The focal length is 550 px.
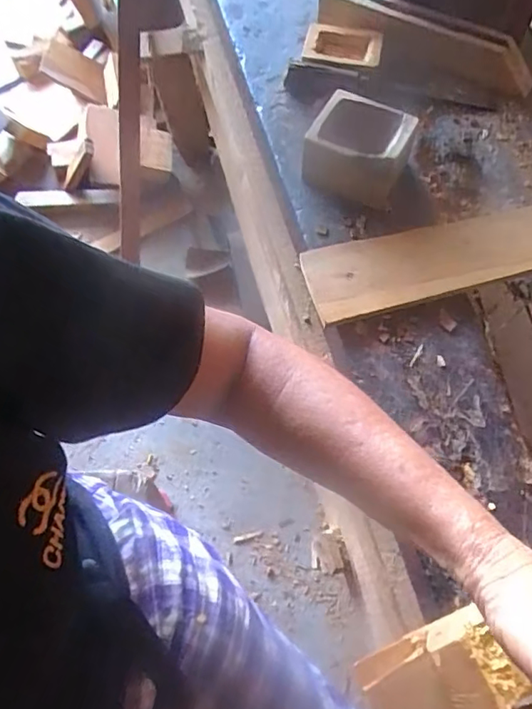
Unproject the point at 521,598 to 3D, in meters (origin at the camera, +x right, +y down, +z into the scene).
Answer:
(0.117, 0.111, 0.253)

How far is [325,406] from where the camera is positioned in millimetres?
342

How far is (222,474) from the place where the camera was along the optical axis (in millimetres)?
1170

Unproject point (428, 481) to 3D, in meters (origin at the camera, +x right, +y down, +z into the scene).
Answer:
(0.089, 0.070, 0.304)

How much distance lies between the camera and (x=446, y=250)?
57.7cm

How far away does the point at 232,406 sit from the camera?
1.256 feet

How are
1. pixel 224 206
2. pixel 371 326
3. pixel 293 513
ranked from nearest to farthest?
pixel 371 326, pixel 293 513, pixel 224 206

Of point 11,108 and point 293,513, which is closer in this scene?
point 293,513

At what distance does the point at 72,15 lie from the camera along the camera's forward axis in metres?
1.951

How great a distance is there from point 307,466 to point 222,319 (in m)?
0.112

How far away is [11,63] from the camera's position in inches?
71.46

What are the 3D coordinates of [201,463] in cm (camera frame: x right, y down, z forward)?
(-13.7, 23.2, 118.1)

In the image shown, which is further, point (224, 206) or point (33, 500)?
point (224, 206)

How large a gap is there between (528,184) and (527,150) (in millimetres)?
58

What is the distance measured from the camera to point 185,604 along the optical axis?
1.547 ft

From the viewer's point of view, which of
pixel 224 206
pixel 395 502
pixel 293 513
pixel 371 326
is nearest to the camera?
pixel 395 502

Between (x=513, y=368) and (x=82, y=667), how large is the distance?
838 millimetres

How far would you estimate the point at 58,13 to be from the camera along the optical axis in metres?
1.930

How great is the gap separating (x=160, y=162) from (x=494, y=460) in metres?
1.285

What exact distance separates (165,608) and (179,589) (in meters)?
0.022

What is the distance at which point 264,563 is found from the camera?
3.611 feet

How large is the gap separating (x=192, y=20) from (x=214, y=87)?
17.4 cm
